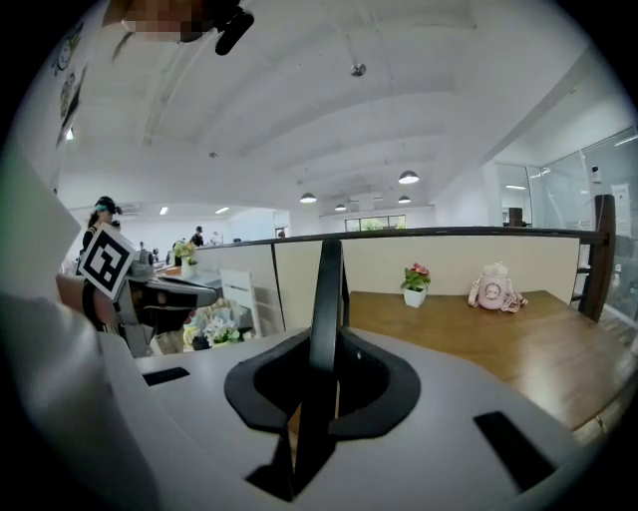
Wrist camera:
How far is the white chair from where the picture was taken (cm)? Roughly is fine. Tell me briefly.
Looks like 86 centimetres.

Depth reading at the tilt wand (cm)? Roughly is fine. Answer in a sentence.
I don't see the tilt wand anywhere in the frame.

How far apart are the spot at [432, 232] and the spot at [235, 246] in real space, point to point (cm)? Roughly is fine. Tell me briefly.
Looks like 130 centimetres.

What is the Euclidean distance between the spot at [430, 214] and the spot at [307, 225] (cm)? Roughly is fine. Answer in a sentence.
They're about 460 centimetres apart.

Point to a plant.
[415, 281]

